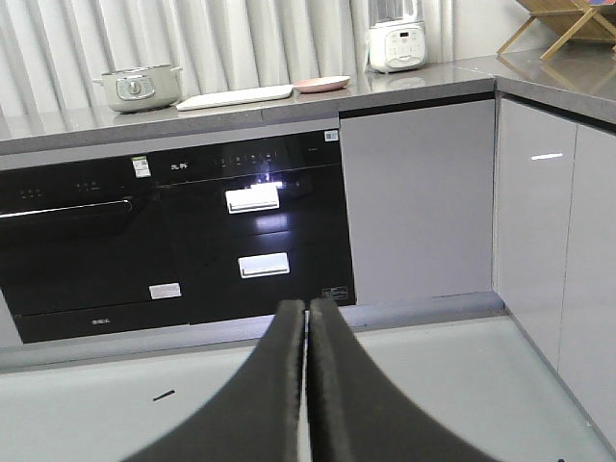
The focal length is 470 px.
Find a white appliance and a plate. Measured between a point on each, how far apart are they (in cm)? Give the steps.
White appliance: pixel (397, 40), depth ≈ 173.4 cm
Plate: pixel (321, 84), depth ≈ 153.9 cm
Gap across the image ≈ 34.8 cm
Depth gap = 173.4 - 153.9 = 19.5 cm
Straight-line distance = √(gap across the image² + depth gap²) = √(34.8² + 19.5²) = 39.9 cm
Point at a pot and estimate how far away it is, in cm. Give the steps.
Position in the image: (138, 89)
Edge pixels: (105, 94), (177, 83)
Span in pixels = √((177 - 105)² + (94 - 83)²) = 73 px
True span ≈ 24.1 cm
Depth = focal length × true span / span in pixels = 470 × 24.1 / 73 = 155.2 cm
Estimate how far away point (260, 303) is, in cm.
166.4
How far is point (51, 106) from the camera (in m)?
2.025
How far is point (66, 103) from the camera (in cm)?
201.9
